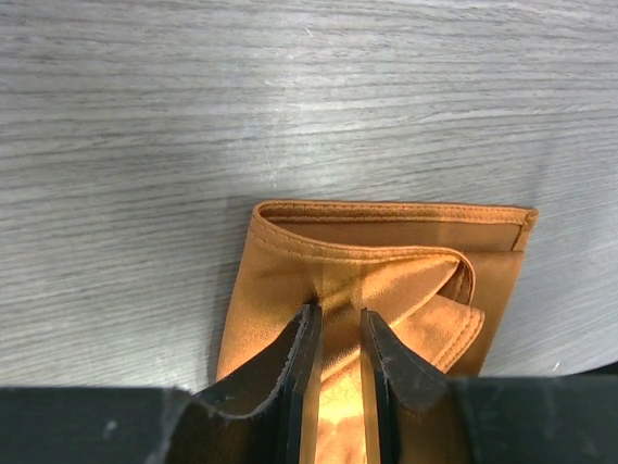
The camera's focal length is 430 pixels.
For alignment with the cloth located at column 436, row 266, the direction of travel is right.
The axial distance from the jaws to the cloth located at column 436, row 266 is 3.2 cm.
